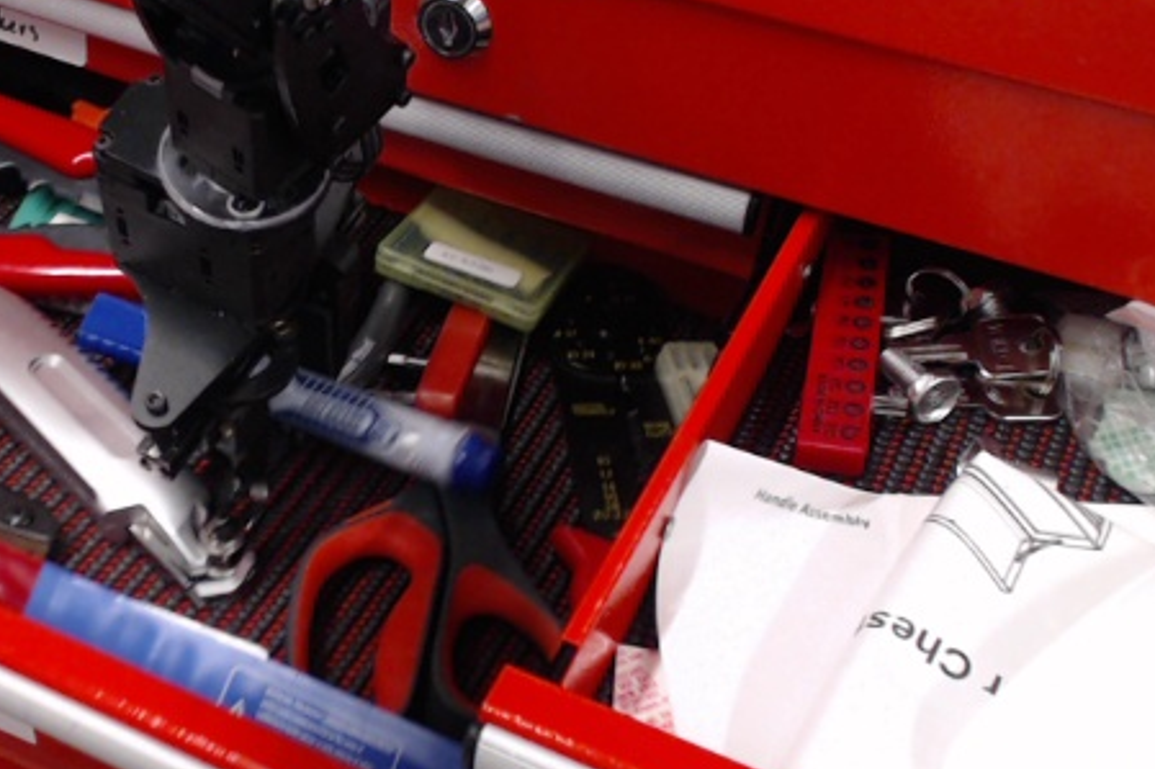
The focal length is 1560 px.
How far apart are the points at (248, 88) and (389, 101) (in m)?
0.04
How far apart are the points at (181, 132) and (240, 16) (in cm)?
6.1
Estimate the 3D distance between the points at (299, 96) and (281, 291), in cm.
7.7
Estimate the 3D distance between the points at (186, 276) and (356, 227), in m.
0.07
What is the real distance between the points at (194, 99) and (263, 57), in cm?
3.2
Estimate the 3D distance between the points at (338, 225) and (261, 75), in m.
0.09
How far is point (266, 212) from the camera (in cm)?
34.2
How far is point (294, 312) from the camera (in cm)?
38.5
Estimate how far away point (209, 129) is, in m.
0.33
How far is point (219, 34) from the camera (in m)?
0.28
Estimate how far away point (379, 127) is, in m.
0.34
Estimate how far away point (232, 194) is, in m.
0.34
